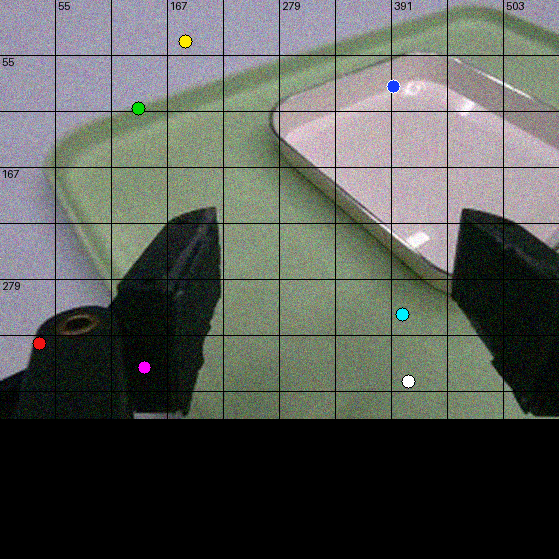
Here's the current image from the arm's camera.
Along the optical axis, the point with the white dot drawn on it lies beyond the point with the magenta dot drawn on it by eight centimetres.
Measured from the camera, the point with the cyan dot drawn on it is seventeen centimetres away.
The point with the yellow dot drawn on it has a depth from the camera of thirty-five centimetres.
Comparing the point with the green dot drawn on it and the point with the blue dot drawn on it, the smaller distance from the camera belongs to the point with the green dot drawn on it.
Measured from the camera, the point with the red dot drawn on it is six centimetres away.
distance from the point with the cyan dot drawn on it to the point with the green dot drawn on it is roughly eighteen centimetres
